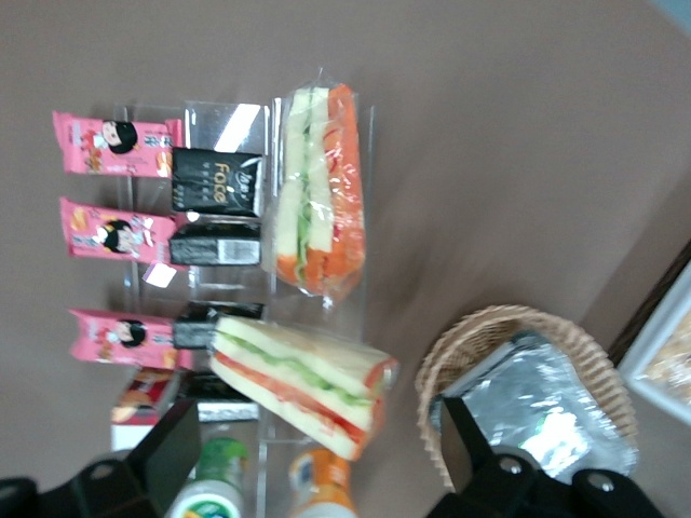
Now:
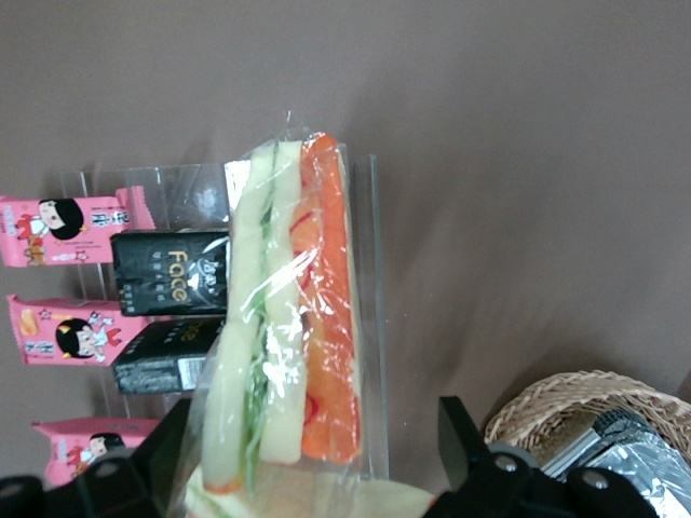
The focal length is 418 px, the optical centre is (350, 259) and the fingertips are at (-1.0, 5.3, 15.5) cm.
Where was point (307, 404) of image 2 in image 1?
[333, 232]
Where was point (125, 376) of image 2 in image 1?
[177, 249]
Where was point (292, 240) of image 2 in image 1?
[324, 143]
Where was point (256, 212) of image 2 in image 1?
[301, 125]
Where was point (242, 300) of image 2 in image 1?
[294, 172]
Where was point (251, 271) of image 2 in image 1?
[298, 157]
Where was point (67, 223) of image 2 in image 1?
[123, 142]
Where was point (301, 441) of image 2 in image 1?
[331, 244]
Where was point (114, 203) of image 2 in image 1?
[164, 129]
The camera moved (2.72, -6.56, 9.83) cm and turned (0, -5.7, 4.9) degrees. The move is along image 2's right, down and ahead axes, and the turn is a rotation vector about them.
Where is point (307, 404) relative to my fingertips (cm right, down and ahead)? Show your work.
Same point in image 1: (333, 232)
Lens distortion: small
Corrected for the turn = (333, 232) rotated by (0, 5.7, -4.9) degrees = (372, 232)
Disparity in y = 232 − 404 = -172 px
Pixels from centre = 232 − 259 = -27 px
Depth = (focal length × move down − pixels from centre × move ahead) ÷ disparity = (418 × (-6.56) − (-27) × 9.83) ÷ (-172) = (-2742.08 − (-265.41)) ÷ (-172) = -2476.67 ÷ (-172) = 14.4 cm
Right of the camera = (x − centre x) × depth ÷ focal length = (307 − 350) × 14.4 ÷ 418 = -1.5 cm
Down from the camera = (y − centre y) × depth ÷ focal length = (404 − 259) × 14.4 ÷ 418 = 5.0 cm
Offset = (right, down, depth) − fingertips = (-1.5, 5.0, 14.4) − (-1.0, 5.3, 15.5) = (-0.5, -0.3, -1.1) cm
Would the fingertips close on that exact spot? yes
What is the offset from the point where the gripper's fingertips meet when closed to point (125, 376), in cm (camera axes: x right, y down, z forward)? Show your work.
Same point in image 1: (177, 249)
Lens distortion: small
Corrected for the turn = (177, 249) rotated by (0, 5.7, -4.9) degrees = (224, 262)
Disparity in y = 262 − 376 = -114 px
Pixels from centre = 262 − 259 = 3 px
Depth = (focal length × move down − pixels from centre × move ahead) ÷ disparity = (418 × (-6.56) − 3 × 9.83) ÷ (-114) = (-2742.08 − 29.49) ÷ (-114) = -2771.57 ÷ (-114) = 24.3 cm
Right of the camera ≈ -13.2 cm
Down from the camera ≈ 6.9 cm
Offset = (right, down, depth) − fingertips = (-13.2, 6.9, 24.3) − (-1.0, 5.3, 15.5) = (-12.2, 1.6, 8.8) cm
Would the fingertips close on that exact spot? no
